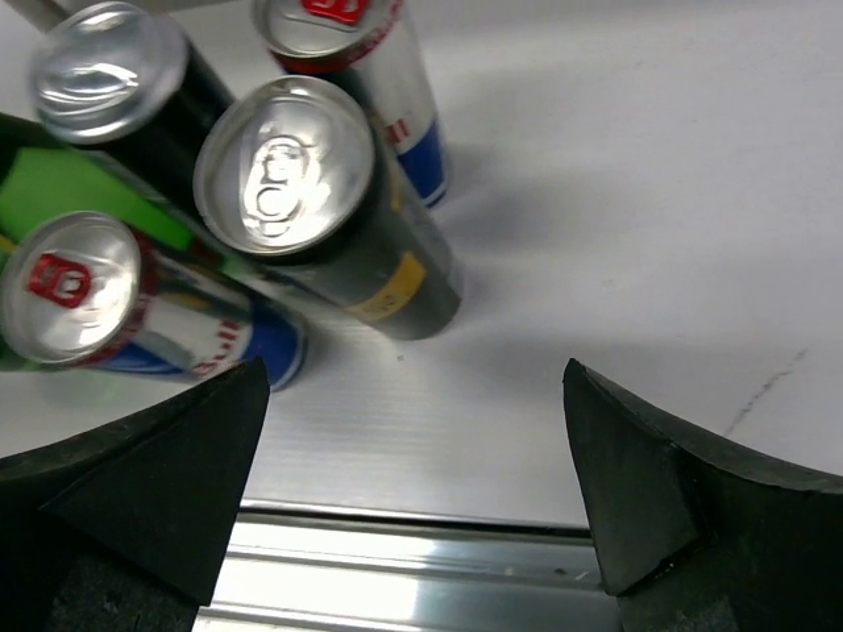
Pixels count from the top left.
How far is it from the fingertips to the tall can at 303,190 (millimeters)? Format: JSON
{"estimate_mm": 61}
